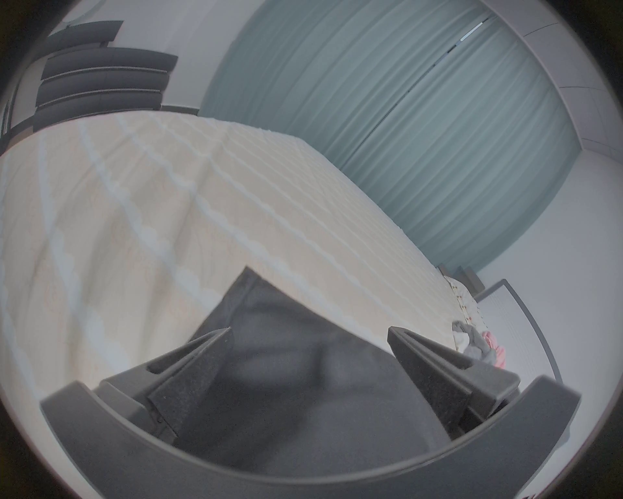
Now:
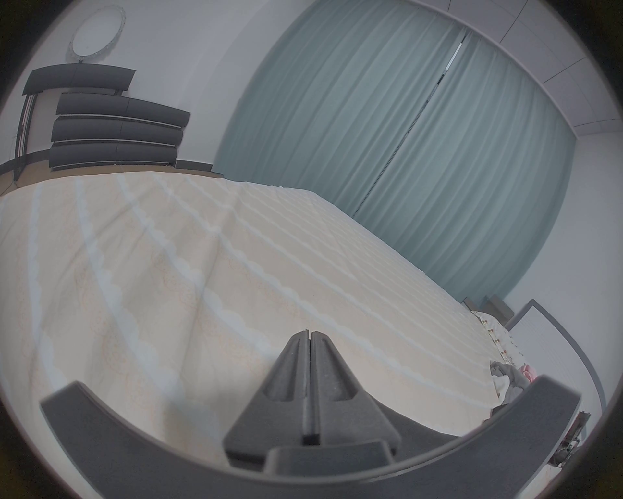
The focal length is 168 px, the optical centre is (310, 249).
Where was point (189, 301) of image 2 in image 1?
[184, 201]
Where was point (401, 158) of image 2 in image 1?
[396, 116]
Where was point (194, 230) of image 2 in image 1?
[187, 155]
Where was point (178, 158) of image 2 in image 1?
[163, 103]
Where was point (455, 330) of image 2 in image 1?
[422, 281]
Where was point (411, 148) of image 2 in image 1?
[408, 109]
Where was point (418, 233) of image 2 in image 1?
[404, 193]
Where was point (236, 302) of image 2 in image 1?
[222, 206]
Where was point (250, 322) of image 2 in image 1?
[232, 220]
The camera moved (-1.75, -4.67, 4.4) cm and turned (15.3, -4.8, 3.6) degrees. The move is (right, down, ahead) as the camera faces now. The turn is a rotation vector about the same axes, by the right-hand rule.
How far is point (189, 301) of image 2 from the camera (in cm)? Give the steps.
In image 1: (184, 201)
Lens distortion: too large to triangulate
Estimated depth ~ 12.8 cm
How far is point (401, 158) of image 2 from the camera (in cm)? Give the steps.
In image 1: (396, 116)
Lens distortion: too large to triangulate
Estimated depth ~ 109.6 cm
